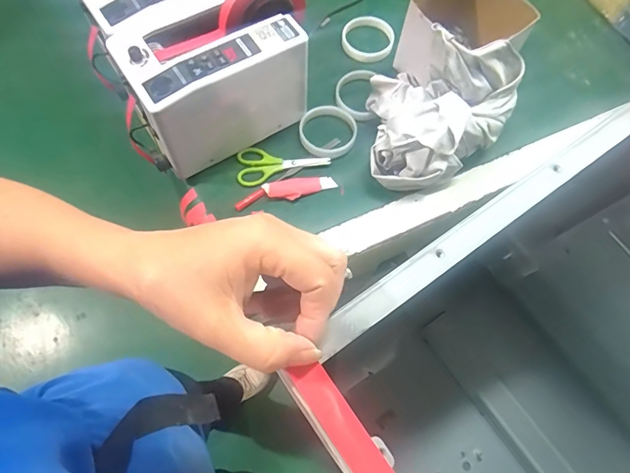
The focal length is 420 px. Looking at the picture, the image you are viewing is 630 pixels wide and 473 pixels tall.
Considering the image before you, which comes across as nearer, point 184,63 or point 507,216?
point 507,216

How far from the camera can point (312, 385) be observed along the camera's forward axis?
20.1 cm

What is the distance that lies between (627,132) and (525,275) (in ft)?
0.677

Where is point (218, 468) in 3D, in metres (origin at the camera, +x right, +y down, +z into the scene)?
(-0.245, 0.588, 1.065)

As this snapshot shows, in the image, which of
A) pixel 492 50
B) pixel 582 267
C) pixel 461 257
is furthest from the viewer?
pixel 492 50

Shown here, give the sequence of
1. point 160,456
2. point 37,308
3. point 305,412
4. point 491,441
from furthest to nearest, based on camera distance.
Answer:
1. point 37,308
2. point 491,441
3. point 160,456
4. point 305,412

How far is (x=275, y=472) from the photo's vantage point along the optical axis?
42.48 inches

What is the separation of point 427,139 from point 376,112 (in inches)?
4.63

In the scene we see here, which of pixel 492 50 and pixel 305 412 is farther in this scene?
pixel 492 50

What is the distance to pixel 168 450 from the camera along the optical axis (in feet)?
1.219

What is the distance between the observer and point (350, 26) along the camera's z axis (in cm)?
69.1

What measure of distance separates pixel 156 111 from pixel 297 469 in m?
0.965

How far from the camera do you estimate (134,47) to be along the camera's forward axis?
1.582 ft

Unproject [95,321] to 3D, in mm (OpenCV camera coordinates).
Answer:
(-663, 258, 1270)

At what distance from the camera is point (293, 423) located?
3.674 feet

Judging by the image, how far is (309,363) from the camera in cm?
20.0

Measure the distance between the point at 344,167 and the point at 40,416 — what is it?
45.1 centimetres

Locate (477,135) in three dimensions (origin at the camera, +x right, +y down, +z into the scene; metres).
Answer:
(0.216, -0.135, 0.559)

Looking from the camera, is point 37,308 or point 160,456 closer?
point 160,456

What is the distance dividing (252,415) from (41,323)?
2.315 ft

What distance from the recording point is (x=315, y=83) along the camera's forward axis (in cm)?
64.2

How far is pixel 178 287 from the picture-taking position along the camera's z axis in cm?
18.1

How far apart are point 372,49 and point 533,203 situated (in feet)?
1.728
